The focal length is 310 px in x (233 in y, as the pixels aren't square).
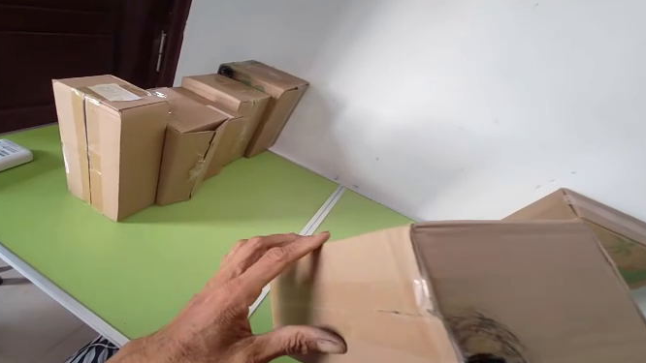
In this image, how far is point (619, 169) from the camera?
0.675 m

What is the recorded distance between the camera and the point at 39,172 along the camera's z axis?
1.458 feet

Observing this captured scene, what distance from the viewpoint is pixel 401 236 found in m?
0.176

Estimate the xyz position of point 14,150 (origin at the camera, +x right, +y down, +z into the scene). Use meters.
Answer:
(-0.512, -0.068, 0.417)

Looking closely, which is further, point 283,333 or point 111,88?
point 111,88

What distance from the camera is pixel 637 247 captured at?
61.0cm

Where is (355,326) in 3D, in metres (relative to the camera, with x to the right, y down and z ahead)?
(0.018, 0.120, 0.208)

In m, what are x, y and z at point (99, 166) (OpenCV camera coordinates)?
(-0.298, -0.026, 0.362)

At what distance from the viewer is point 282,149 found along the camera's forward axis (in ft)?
2.713

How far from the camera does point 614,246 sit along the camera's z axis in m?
0.607

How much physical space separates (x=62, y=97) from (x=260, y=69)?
426mm

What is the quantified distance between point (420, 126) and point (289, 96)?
0.917 ft

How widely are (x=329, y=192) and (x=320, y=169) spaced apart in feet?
0.360

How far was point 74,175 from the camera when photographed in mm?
402

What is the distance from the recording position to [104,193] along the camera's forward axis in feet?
1.299

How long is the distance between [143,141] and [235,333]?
304 mm

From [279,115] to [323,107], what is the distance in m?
0.118

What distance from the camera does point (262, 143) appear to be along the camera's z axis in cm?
72.3

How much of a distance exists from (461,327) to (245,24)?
0.787m
